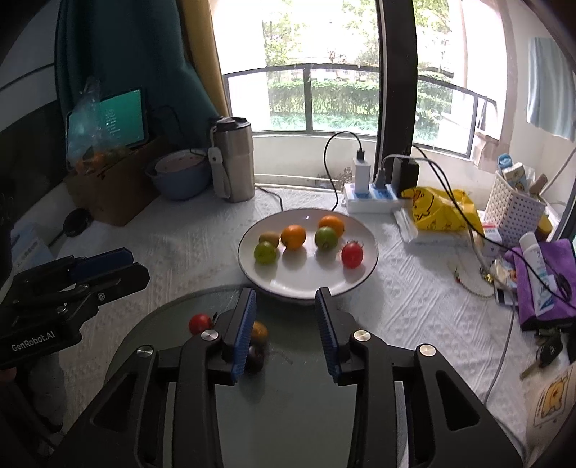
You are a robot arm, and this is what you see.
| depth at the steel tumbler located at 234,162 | 38.1 centimetres |
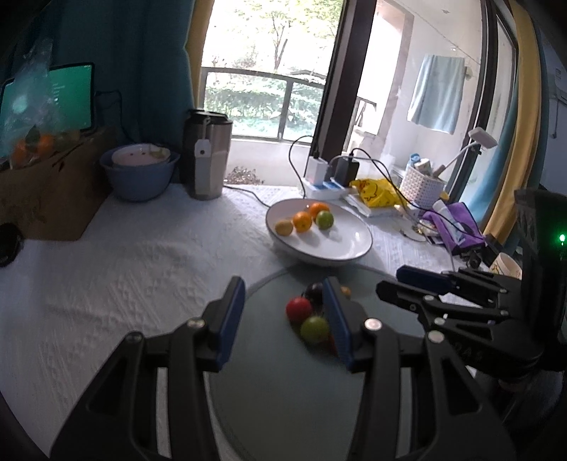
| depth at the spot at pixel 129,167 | 27.8 centimetres |
